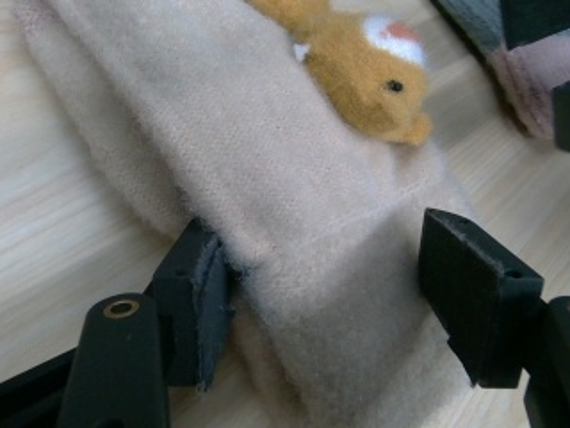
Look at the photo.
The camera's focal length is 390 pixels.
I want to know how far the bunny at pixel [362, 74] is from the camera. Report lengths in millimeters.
87 mm.
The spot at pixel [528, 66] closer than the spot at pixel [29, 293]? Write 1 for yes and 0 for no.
0
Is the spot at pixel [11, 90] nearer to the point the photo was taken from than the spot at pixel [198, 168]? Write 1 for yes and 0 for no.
0
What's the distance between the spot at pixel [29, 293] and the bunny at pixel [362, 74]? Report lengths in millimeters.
97 mm.
